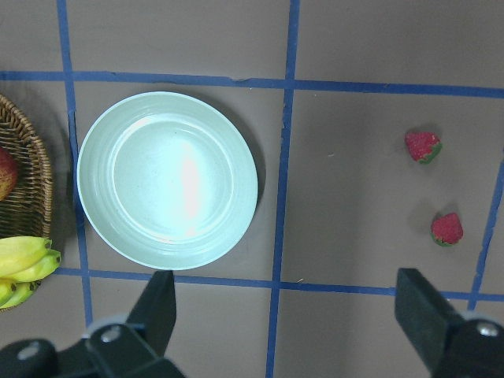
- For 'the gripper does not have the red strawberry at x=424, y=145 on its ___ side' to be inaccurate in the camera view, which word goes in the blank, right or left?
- right
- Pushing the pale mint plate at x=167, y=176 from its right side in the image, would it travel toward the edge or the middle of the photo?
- the edge
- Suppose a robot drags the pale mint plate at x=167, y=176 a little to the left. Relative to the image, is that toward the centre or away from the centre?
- away from the centre
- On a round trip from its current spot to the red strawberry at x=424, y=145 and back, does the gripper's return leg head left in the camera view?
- yes
